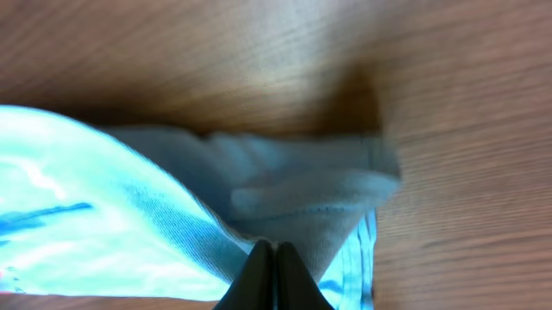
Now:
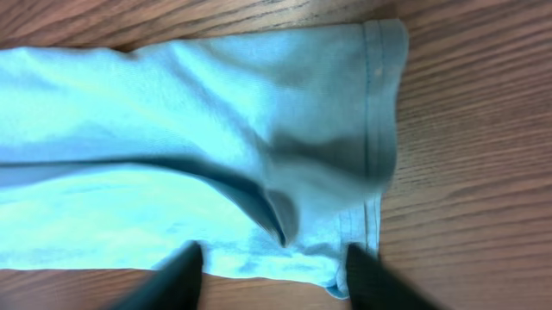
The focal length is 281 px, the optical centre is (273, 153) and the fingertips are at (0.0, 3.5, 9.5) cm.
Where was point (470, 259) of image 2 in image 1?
[442, 296]
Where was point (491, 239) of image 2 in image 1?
[455, 281]
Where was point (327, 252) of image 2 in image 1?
[333, 287]
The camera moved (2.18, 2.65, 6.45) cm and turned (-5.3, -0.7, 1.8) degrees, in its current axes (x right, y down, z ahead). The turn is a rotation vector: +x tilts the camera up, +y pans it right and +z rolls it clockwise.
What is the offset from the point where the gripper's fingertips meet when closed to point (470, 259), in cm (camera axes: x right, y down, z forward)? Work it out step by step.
Same point in image 1: (442, 296)
Lens distortion: small
Without the rotation = (442, 296) rotated by (5.3, 0.7, -1.8) degrees = (444, 260)
Shift in x = 444 - 470 = -26 px
Pixels from centre = 444 - 273 = 171 px
Depth = (focal length × move right - pixels from centre × move ahead) / shift = (281 × 2.18 - 171 × 6.45) / (-26) = (612.58 - 1102.95) / (-26) = -490.37 / (-26) = 18.9 cm
Right of the camera ≈ 13.4 cm
Down from the camera ≈ 7.3 cm
From the fingertips = (right, down, depth) - fingertips = (13.4, 7.3, 18.9) - (0.0, 3.5, 9.5) = (13.4, 3.8, 9.4) cm
Would the fingertips close on that exact spot? no
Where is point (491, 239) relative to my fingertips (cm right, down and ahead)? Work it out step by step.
Same point in image 1: (455, 281)
Lens distortion: small
Without the rotation = (455, 281) rotated by (5.3, 0.7, -1.8) degrees = (457, 246)
Shift in x = 457 - 491 = -34 px
Pixels from centre = 457 - 273 = 184 px
Depth = (focal length × move right - pixels from centre × move ahead) / shift = (281 × 2.18 - 184 × 6.45) / (-34) = (612.58 - 1186.8) / (-34) = -574.22 / (-34) = 16.9 cm
Right of the camera ≈ 13.3 cm
Down from the camera ≈ 5.3 cm
From the fingertips = (right, down, depth) - fingertips = (13.3, 5.3, 16.9) - (0.0, 3.5, 9.5) = (13.3, 1.8, 7.4) cm
Would the fingertips close on that exact spot? no
